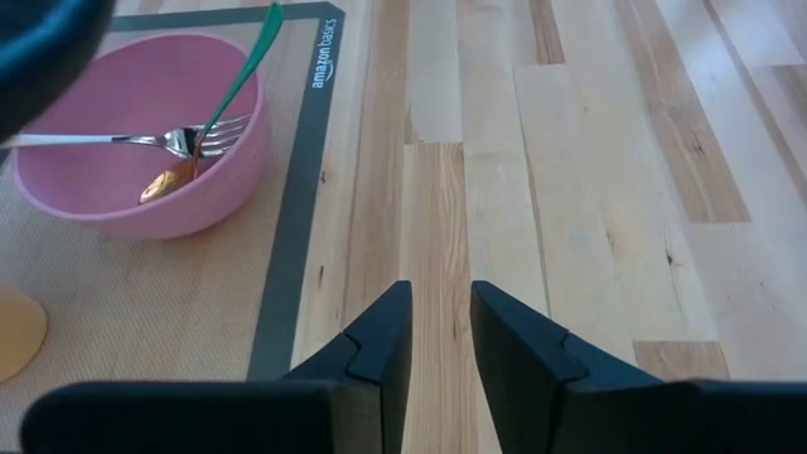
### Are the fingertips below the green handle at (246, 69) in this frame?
Yes.

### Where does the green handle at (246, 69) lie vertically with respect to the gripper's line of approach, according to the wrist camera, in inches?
Nudge it 2.5 in up.

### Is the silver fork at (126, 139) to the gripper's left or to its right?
For the silver fork at (126, 139), it's left.

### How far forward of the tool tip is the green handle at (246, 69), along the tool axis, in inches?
The green handle at (246, 69) is 7.0 in ahead.

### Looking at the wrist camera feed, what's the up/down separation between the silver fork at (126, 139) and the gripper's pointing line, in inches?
Should be 0.8 in up.

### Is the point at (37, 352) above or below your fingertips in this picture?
The point at (37, 352) appears below the fingertips in the picture.

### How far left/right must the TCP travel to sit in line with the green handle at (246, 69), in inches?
Looks like 4.4 in to the left.

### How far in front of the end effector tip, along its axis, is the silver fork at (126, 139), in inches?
About 7.0 in along the axis.

